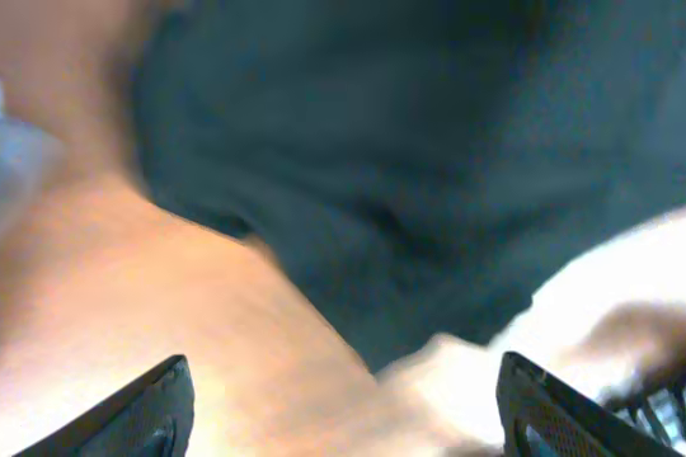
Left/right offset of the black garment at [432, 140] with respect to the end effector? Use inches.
Right: 2.6 inches.
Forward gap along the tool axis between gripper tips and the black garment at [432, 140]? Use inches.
9.9 inches.
